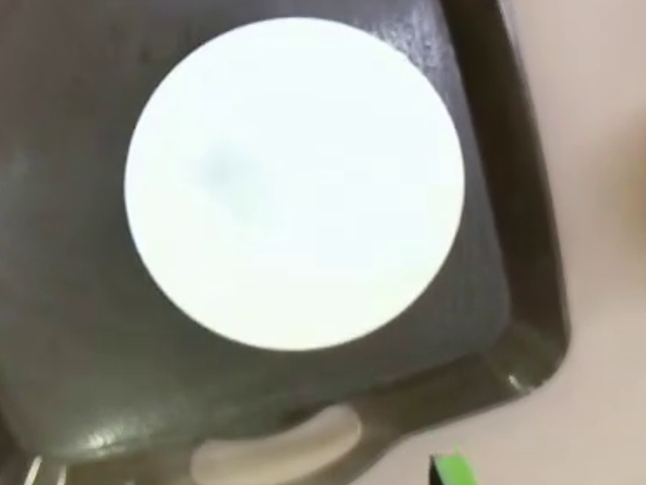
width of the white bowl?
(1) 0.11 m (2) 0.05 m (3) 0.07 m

(1)

